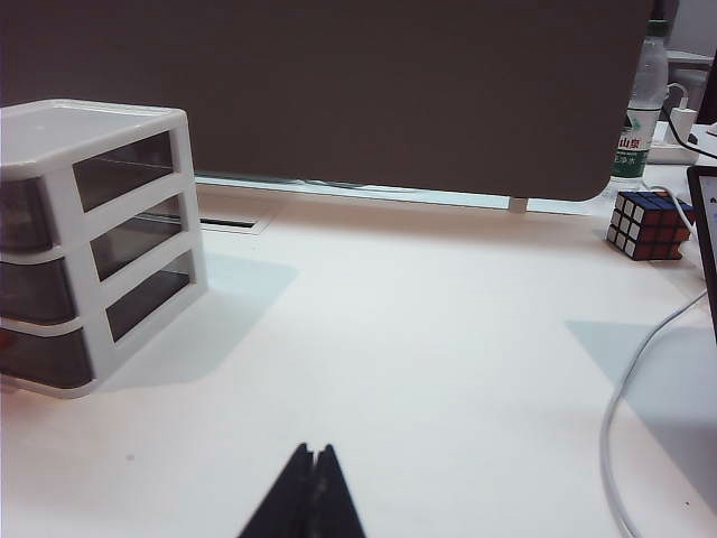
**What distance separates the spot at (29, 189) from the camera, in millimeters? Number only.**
269

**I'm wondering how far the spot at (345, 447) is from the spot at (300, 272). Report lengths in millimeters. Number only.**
223

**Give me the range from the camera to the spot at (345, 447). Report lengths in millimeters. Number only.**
300

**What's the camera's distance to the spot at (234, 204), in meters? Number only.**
0.648

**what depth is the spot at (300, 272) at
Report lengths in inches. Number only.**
19.4

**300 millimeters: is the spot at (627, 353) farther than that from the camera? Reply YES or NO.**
YES

